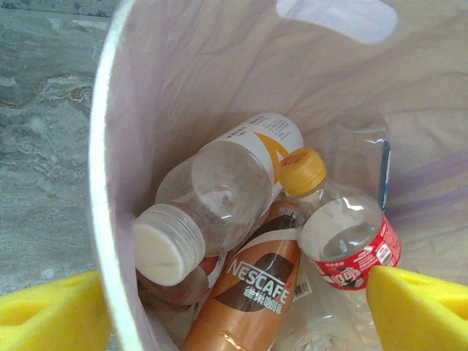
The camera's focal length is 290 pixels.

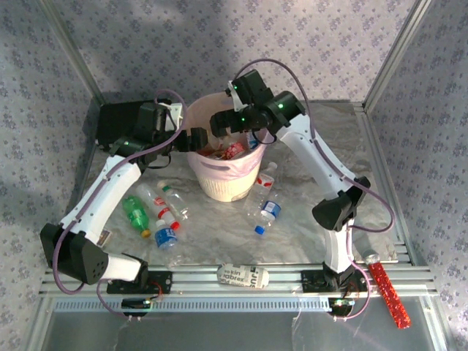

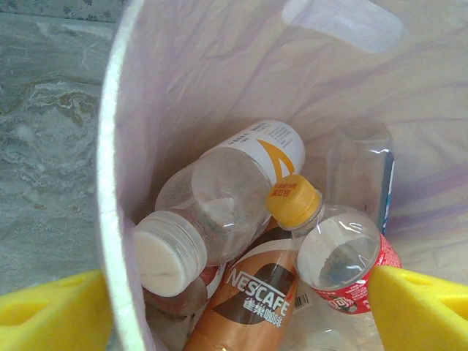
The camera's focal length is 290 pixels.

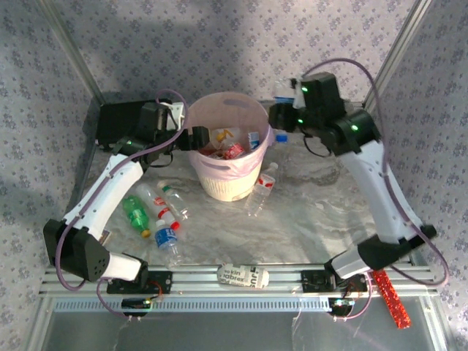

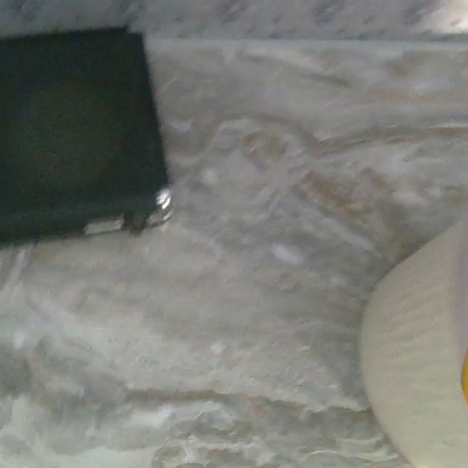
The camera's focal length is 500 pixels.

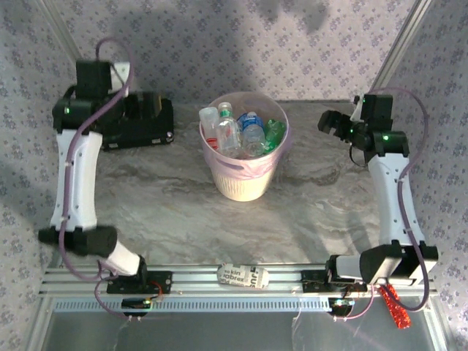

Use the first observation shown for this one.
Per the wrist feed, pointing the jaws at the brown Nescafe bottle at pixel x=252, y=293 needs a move down.
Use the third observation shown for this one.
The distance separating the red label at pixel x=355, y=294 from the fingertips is 11 centimeters.
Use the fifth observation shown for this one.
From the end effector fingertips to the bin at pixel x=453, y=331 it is 25 centimeters.
